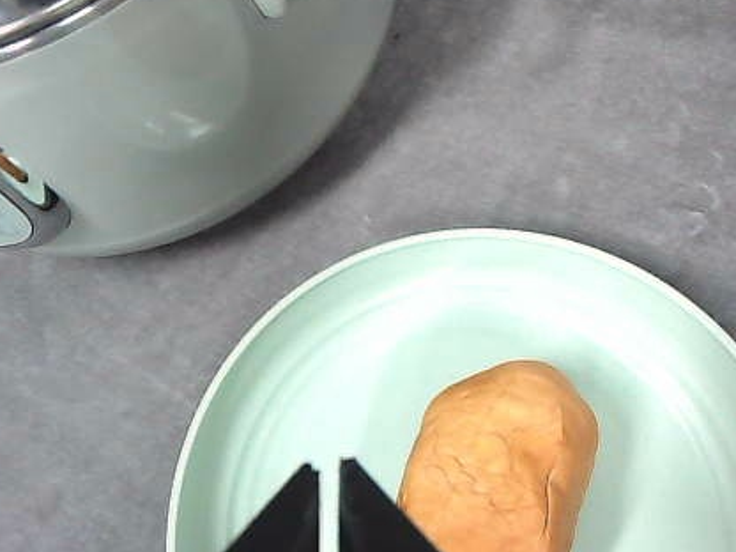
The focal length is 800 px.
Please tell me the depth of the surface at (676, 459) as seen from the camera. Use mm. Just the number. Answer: 266
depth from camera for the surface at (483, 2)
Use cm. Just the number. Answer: 36.0
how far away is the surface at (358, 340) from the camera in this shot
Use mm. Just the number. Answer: 300
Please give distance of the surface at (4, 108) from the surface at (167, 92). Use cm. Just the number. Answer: 4.8
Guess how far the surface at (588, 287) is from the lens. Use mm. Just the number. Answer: 283
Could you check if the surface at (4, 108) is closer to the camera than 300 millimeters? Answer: yes
